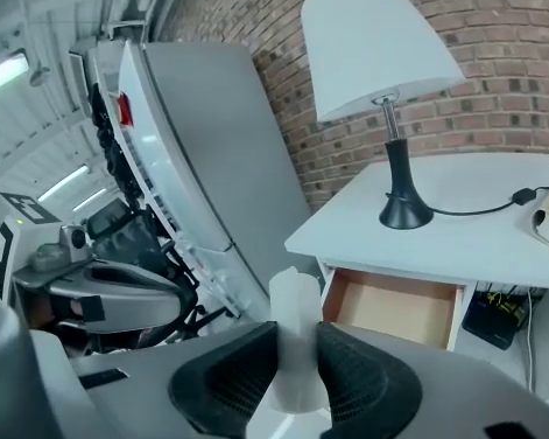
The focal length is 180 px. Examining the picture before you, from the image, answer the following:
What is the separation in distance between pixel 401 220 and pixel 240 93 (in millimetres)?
801

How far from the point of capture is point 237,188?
69.6cm

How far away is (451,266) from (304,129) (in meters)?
0.85

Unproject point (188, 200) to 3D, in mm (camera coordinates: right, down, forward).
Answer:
(-305, -70, 611)

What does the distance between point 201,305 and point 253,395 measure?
156.5 centimetres

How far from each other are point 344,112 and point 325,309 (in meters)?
0.41

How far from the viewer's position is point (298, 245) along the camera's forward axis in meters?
0.34

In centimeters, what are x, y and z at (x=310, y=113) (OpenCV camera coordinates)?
(15.6, -50.3, 76.5)

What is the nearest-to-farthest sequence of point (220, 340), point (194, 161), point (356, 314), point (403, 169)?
point (220, 340) → point (403, 169) → point (356, 314) → point (194, 161)

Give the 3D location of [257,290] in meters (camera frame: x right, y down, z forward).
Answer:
(-0.083, 0.309, 0.747)

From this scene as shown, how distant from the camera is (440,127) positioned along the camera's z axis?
435mm

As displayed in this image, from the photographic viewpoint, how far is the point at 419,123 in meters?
0.48

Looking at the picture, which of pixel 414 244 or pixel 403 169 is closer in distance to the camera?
pixel 414 244

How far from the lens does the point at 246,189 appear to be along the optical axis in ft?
2.38

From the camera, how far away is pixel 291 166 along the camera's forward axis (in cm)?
91.0

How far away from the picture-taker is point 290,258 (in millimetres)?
885

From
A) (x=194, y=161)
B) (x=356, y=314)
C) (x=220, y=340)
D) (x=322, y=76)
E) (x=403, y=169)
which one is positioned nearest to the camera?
(x=220, y=340)

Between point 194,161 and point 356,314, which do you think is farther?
point 194,161

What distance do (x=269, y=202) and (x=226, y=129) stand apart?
356mm

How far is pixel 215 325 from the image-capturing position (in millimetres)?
1216

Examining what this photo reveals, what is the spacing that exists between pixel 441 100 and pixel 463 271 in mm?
647

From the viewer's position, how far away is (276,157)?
84.1 centimetres

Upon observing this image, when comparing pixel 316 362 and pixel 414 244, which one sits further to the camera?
pixel 414 244
